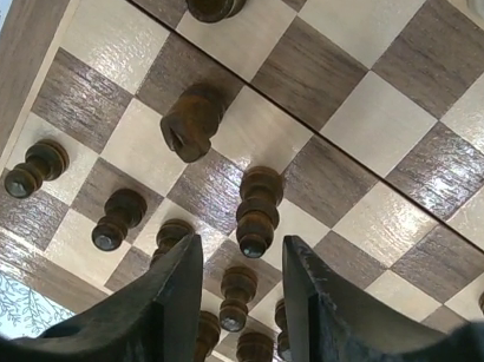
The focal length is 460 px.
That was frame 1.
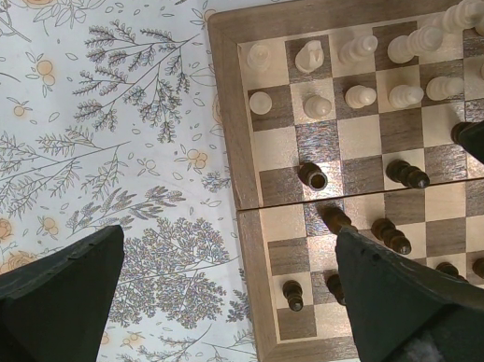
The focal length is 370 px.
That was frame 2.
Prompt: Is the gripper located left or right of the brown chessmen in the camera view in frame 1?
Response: right

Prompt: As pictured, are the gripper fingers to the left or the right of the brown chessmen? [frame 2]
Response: left

